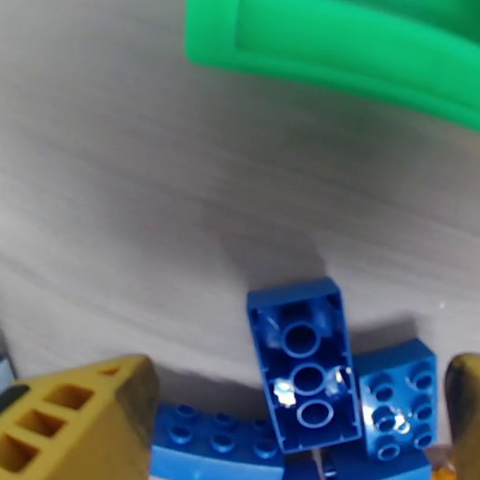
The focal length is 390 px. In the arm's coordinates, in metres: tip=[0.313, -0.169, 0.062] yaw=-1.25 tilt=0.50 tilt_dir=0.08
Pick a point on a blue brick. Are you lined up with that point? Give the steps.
Blue brick: at (297, 320)
Going straight down, the gripper lands at: (284, 336)
Error right in the image ≈ 0.004 m
Error up in the image ≈ 0.006 m
Image right, in the arm's axes = (cos(yaw), sin(yaw)) = (cos(-1.25), sin(-1.25)) = (0.315, -0.949)
Image up, in the arm's axes = (-sin(yaw), cos(yaw)) = (0.949, 0.315)
Move = error right * image right + error up * image up = 0.004 * (0.315, -0.949) + 0.006 * (0.949, 0.315) = (0.007, -0.002) m
Target = tip + move = (0.313, -0.169) + (0.007, -0.002) = (0.320, -0.171) m
Distance to move = sqrt(0.007^2 + (-0.002)^2) = 0.007 m
Lined up (within 0.02 m)? 0.007 < 0.02, so yes
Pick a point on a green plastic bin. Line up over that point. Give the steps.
Green plastic bin: at (468, 22)
Going straight down, the gripper lands at: (284, 336)
Error right in the image ≈ 0.081 m
Error up in the image ≈ 0.124 m
Image right, in the arm's axes = (cos(yaw), sin(yaw)) = (cos(-1.25), sin(-1.25)) = (0.315, -0.949)
Image up, in the arm's axes = (-sin(yaw), cos(yaw)) = (0.949, 0.315)
Move = error right * image right + error up * image up = 0.081 * (0.315, -0.949) + 0.124 * (0.949, 0.315) = (0.143, -0.038) m
Target = tip + move = (0.313, -0.169) + (0.143, -0.038) = (0.456, -0.207) m
Distance to move = sqrt(0.143^2 + (-0.038)^2) = 0.148 m
Lined up already (within 0.02 m)? 0.148 >= 0.02, so no
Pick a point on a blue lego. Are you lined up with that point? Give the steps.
Blue lego: at (396, 375)
Going straight down, the gripper lands at: (284, 336)
Error right in the image ≈ 0.042 m
Error up in the image ≈ -0.019 m
Image right, in the arm's axes = (cos(yaw), sin(yaw)) = (cos(-1.25), sin(-1.25)) = (0.315, -0.949)
Image up, in the arm's axes = (-sin(yaw), cos(yaw)) = (0.949, 0.315)
Move = error right * image right + error up * image up = 0.042 * (0.315, -0.949) + (-0.019) * (0.949, 0.315) = (-0.005, -0.046) m
Target = tip + move = (0.313, -0.169) + (-0.005, -0.046) = (0.308, -0.215) m
Distance to move = sqrt((-0.005)^2 + (-0.046)^2) = 0.046 m
Lined up (within 0.02 m)? 0.046 >= 0.02, so no
